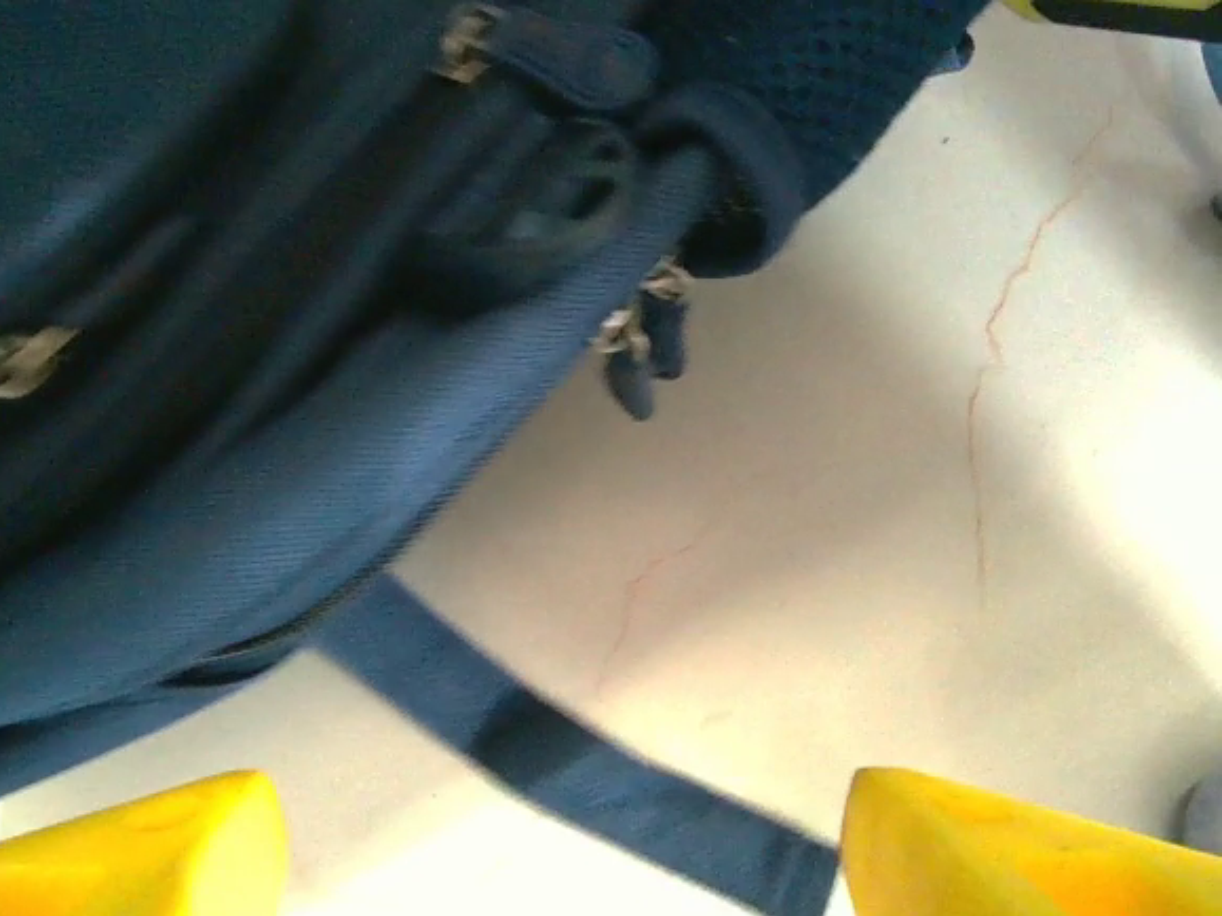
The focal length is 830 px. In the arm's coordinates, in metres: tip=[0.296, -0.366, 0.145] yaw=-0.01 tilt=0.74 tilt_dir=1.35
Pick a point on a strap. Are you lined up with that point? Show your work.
Strap: pixel (568, 760)
Going straight down, the gripper lands at: (478, 758)
Offset right in the image ≈ 0.023 m
Offset up in the image ≈ -0.001 m
Image right, in the arm's axes = (cos(yaw), sin(yaw)) = (cos(-0.01), sin(-0.01)) = (1.000, -0.010)
Image up, in the arm's axes = (-sin(yaw), cos(yaw)) = (0.010, 1.000)
Move = offset right · image right + offset up · image up = 0.023 · (1.000, -0.010) + (-0.001) · (0.010, 1.000) = (0.023, -0.001) m
Goal = tip + move = (0.296, -0.366) + (0.023, -0.001) = (0.319, -0.367) m
Distance to move = √(0.023² + (-0.001)²) = 0.023 m
Lined up (within 0.02 m)? 0.023 ≥ 0.02, so no
